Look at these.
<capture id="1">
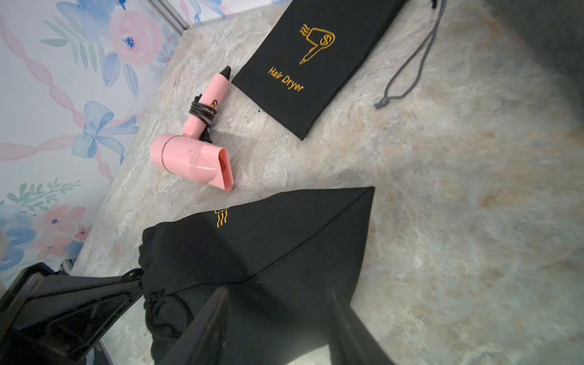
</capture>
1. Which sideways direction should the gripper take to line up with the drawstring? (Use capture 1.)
right
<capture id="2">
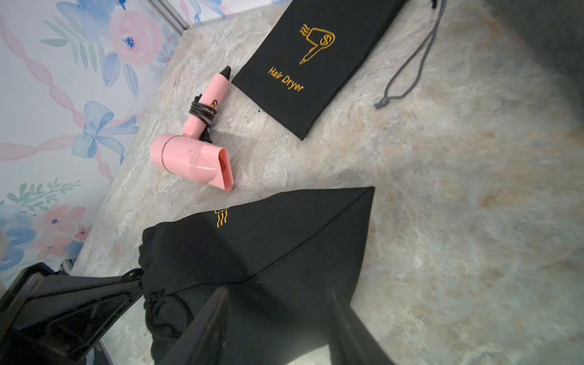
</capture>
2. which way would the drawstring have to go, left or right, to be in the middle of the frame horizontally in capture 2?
left
